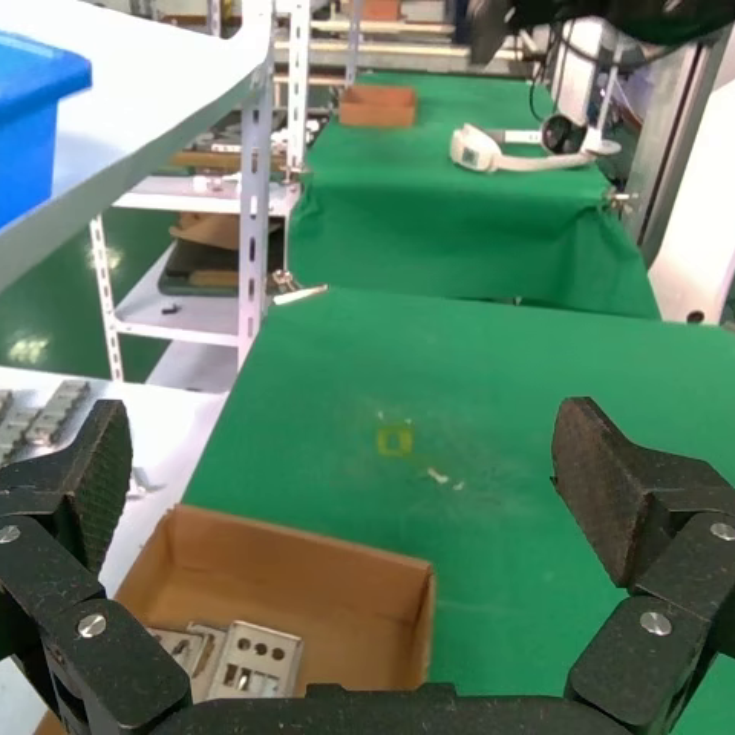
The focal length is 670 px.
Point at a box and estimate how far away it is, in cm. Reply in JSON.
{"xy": [380, 106], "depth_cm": 159.1}
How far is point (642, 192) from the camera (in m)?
1.765
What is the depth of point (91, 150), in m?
0.355
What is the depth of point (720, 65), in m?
1.535
